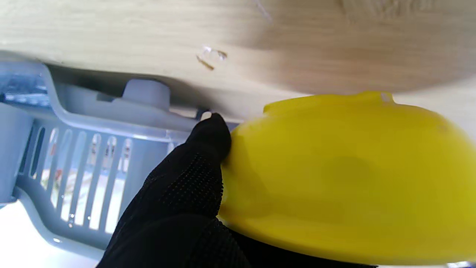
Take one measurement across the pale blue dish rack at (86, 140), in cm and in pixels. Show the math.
True size ≈ 17.4 cm
Opposite edges: (69, 250), (98, 91)
Size in the image = √((98 - 69)² + (250 - 91)²) = 162 px
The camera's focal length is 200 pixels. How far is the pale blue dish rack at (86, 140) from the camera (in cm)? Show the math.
Depth = focal length · true size / size in the image = 200 · 17.4 / 162 = 21.5 cm
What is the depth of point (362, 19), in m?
0.088
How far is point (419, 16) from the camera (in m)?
0.082
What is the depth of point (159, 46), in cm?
14.4
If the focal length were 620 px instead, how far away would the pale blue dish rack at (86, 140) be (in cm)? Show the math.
Depth = focal length · true size / size in the image = 620 · 17.4 / 162 = 66.6 cm
